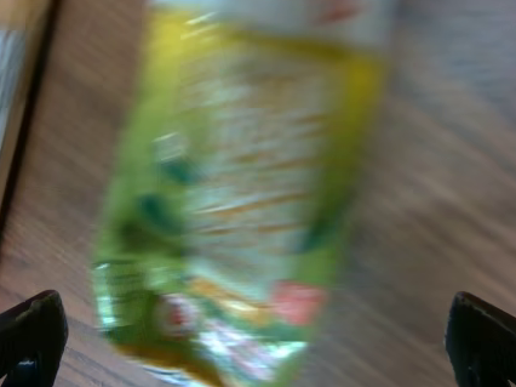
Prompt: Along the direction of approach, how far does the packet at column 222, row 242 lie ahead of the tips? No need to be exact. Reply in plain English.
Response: Looking down the gripper's axis, the fingertips are behind the packet at column 222, row 242 by 0.02m.

